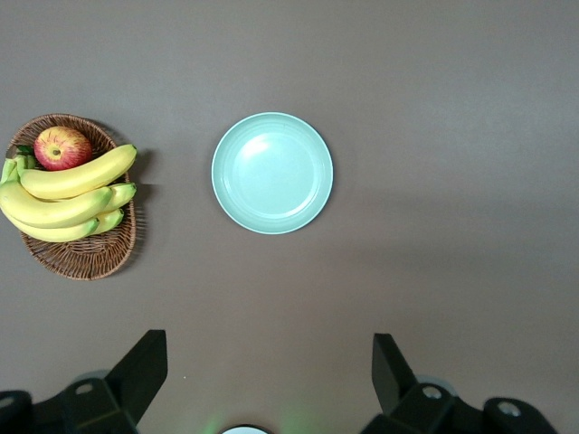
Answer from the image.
I'm curious how wide the plate at (x=272, y=169) is. Give it in cm. Round it. Maybe 20 cm.
Report the point-to-point distance between the plate at (x=272, y=169) and the wicker basket at (x=91, y=258). Give it in cm. Round it. ~36 cm
